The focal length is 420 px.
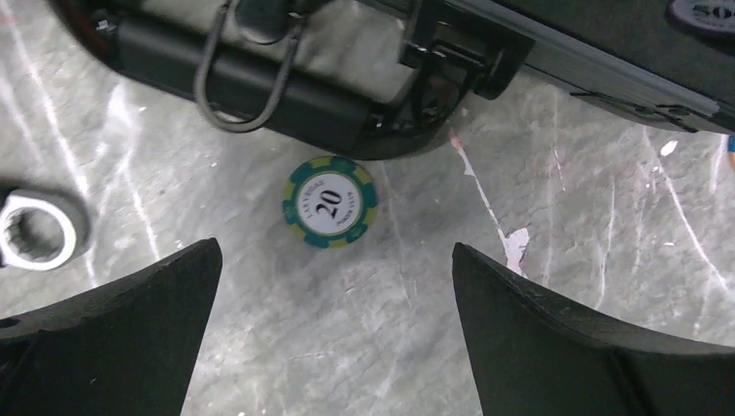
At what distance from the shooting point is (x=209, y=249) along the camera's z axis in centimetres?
13.7

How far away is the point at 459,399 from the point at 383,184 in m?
0.118

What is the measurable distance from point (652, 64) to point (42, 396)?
0.166 metres

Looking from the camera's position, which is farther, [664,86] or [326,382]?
[326,382]

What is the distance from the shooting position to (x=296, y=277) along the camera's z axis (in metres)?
0.187

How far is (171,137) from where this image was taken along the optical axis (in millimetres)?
166

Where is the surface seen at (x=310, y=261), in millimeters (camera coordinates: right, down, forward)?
(-25, 23, 186)

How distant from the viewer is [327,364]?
0.655 feet

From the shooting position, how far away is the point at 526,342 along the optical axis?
0.287 ft

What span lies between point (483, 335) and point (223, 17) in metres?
0.124

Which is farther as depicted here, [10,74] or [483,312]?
[10,74]

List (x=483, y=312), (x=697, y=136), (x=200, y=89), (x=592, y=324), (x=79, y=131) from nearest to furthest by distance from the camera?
(x=592, y=324), (x=483, y=312), (x=200, y=89), (x=79, y=131), (x=697, y=136)

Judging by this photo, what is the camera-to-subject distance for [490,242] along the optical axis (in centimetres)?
19.4

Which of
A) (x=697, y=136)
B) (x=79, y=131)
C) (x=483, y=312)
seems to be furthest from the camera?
(x=697, y=136)

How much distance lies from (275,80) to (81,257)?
11.6 centimetres

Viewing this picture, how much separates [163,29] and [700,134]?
0.743 feet

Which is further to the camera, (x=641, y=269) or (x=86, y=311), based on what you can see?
(x=641, y=269)

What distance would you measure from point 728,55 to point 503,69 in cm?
7.1

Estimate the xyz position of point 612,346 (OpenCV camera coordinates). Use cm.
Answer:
(3.6, 2.1, 6.4)

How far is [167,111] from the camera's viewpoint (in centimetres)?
16.4

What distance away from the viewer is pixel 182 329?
115mm

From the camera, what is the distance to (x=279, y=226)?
0.180 metres

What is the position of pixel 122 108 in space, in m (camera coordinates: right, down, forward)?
(-0.097, -0.039, 0.161)
